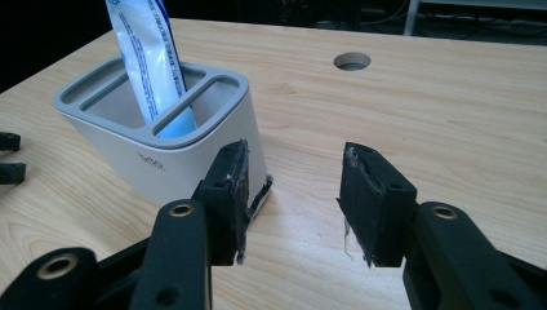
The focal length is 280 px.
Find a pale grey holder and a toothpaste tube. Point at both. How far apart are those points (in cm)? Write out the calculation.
Pale grey holder: pixel (161, 164), depth ≈ 16.8 cm
Toothpaste tube: pixel (141, 27), depth ≈ 18.7 cm
Difference in the image plane ≈ 9.4 cm
Depth difference = 18.7 - 16.8 = 1.9 cm
Straight-line distance = sqrt(difference in the image plane^2 + depth difference^2) = sqrt(9.4^2 + 1.9^2) = 9.6 cm
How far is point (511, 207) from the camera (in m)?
0.215
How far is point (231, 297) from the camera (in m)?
0.203
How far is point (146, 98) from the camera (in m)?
0.203
